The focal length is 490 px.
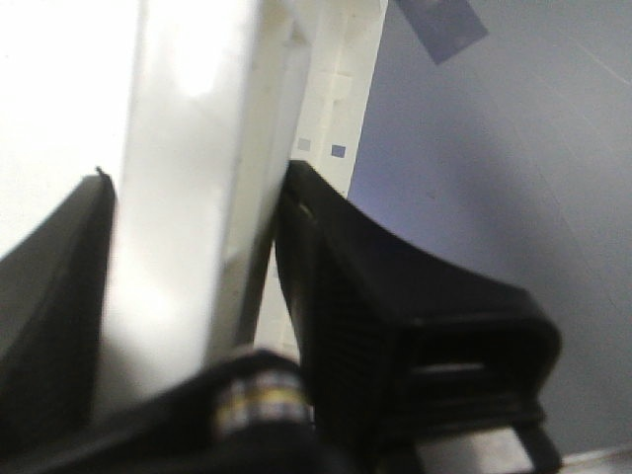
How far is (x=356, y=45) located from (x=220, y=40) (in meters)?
0.253

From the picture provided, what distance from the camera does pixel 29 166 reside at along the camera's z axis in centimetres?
28.9

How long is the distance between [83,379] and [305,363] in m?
0.040

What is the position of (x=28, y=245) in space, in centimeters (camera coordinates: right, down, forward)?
(-4.8, 0.4, 8.3)

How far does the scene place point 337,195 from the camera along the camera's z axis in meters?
0.103

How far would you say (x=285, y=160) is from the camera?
0.111m

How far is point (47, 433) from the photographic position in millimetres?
68

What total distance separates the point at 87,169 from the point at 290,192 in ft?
0.741

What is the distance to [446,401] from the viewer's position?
63 millimetres

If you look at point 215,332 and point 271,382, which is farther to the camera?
point 215,332

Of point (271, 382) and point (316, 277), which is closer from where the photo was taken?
point (271, 382)

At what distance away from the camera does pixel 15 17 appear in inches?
11.10

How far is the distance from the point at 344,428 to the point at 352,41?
0.267 meters

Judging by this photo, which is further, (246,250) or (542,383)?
(246,250)

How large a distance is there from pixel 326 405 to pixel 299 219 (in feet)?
0.117

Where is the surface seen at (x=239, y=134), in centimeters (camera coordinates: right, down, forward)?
(-1.2, -1.3, 7.5)

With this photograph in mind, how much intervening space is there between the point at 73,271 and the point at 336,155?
255 mm

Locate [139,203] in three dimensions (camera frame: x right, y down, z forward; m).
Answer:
(-0.028, -0.003, 0.078)

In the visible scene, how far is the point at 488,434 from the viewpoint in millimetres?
62

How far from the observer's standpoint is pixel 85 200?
0.099 metres

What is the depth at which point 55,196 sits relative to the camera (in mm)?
291
